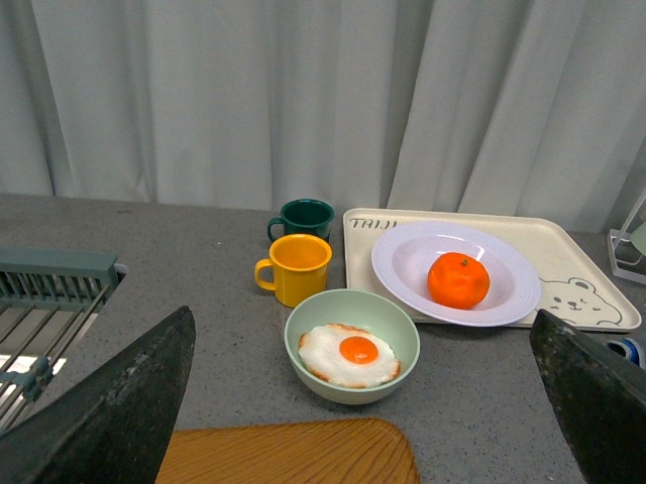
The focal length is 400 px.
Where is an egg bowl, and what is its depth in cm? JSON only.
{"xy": [368, 312], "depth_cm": 46.0}
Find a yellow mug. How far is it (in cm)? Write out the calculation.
Location: (299, 259)
Edges: (275, 295), (320, 239)
Apparent span = sqrt((320 - 275)**2 + (295 - 239)**2) = 72 px
True span ~ 9.2 cm
Distance = focal length * true span / apparent span = 400 * 9.2 / 72 = 51.1 cm
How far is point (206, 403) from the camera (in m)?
0.392
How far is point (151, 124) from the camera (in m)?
0.657
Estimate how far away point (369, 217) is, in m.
0.710
